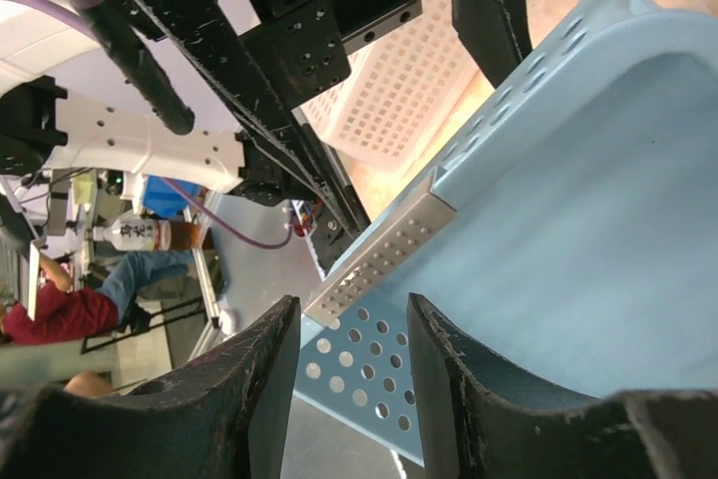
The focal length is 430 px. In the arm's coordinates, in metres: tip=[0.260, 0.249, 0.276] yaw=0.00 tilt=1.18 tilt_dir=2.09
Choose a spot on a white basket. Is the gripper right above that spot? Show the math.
White basket: at (375, 117)
Going straight down, the gripper lands at: (521, 292)
Gap right in the picture ≈ -0.215 m
Gap up in the picture ≈ 0.172 m
Picture right, in the arm's axes = (cos(yaw), sin(yaw)) = (cos(0.00), sin(0.00)) = (1.000, 0.000)
Picture up, in the arm's axes = (-sin(yaw), cos(yaw)) = (0.000, 1.000)
Move = gap right × picture right + gap up × picture up = -0.215 × (1.000, 0.000) + 0.172 × (0.000, 1.000) = (-0.215, 0.172) m
Target = tip + move = (0.260, 0.249) + (-0.215, 0.172) = (0.045, 0.421) m
Length of the move = √((-0.215)² + 0.172²) = 0.275 m
Lined up (within 0.02 m)? 0.275 ≥ 0.02, so no
